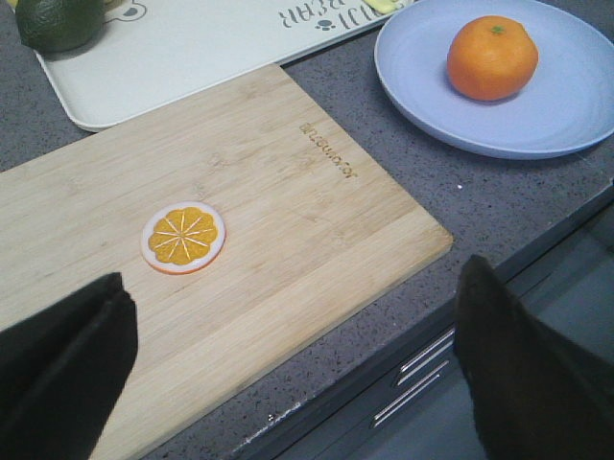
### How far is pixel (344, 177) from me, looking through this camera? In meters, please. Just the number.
0.361

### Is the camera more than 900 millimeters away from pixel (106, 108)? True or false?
False.

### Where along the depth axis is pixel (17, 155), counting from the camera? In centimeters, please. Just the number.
39.1

